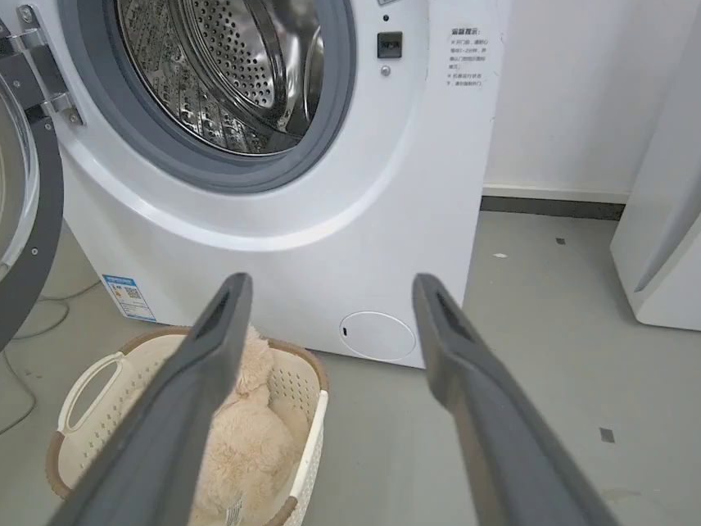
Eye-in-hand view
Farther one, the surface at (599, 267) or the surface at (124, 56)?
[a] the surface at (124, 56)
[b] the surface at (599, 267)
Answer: b
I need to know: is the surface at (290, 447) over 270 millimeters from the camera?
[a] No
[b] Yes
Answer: b
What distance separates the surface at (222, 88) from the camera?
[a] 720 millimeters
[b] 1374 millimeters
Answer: a
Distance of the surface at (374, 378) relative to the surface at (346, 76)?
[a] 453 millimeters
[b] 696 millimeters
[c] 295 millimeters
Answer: a
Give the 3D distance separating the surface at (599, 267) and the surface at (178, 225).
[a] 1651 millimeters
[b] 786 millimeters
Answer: b
